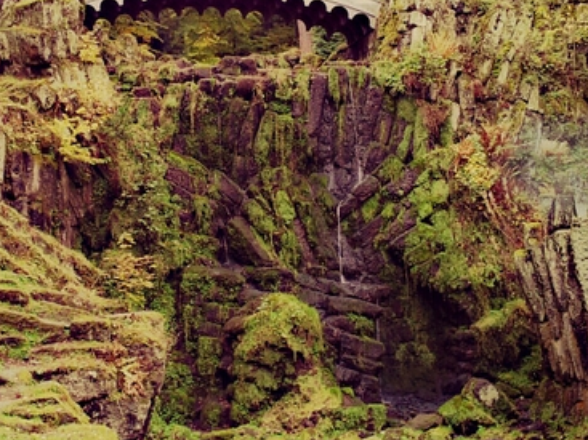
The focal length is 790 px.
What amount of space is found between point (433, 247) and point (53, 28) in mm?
11004

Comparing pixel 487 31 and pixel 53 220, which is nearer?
pixel 53 220

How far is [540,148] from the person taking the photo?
21162 millimetres

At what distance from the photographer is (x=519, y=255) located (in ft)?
59.9

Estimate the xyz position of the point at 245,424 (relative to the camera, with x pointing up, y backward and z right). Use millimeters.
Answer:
(-4184, -16908, -1034)

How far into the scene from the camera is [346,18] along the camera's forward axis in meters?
25.6

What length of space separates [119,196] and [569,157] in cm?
1131

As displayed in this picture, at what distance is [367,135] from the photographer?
22447 millimetres

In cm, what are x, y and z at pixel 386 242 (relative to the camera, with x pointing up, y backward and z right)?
(-54, -2130, 237)

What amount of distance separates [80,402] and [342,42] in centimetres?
1916

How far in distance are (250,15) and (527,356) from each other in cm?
1615

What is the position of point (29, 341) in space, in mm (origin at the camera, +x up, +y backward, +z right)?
(-1922, -12436, -4180)

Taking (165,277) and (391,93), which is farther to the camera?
(391,93)

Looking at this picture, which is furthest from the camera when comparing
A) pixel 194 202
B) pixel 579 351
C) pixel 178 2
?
pixel 178 2

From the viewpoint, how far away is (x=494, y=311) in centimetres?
1964

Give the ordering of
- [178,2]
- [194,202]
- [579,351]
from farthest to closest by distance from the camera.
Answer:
[178,2]
[194,202]
[579,351]

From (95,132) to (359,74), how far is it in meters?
8.05

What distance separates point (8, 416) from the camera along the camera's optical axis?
9696 millimetres

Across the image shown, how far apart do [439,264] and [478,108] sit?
475cm

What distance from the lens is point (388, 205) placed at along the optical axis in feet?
70.8

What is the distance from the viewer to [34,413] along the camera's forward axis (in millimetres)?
9932

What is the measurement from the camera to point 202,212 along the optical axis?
20238mm

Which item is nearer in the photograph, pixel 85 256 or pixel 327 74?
pixel 85 256
